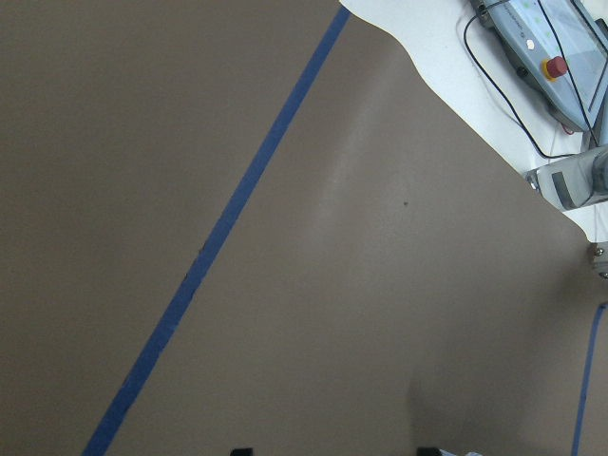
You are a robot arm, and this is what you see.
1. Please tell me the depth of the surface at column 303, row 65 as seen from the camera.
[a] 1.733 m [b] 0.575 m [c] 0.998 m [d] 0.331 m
[d] 0.331 m
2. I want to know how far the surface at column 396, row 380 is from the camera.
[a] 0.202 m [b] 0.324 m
[b] 0.324 m
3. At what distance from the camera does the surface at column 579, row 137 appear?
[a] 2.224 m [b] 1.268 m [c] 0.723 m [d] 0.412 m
[c] 0.723 m
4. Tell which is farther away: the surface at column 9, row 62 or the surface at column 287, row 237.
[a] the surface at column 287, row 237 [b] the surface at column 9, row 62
[a] the surface at column 287, row 237
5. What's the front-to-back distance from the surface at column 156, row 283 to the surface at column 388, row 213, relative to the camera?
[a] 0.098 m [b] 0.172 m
[a] 0.098 m
